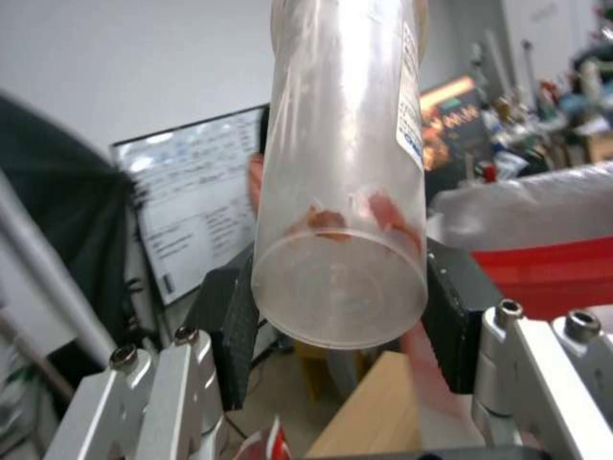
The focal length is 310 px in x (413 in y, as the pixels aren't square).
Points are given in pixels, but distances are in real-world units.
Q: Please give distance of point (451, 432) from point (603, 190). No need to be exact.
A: 22 centimetres
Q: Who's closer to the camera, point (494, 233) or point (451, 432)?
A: point (451, 432)
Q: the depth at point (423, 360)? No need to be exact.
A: 28 centimetres
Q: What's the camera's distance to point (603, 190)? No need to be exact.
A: 28 centimetres
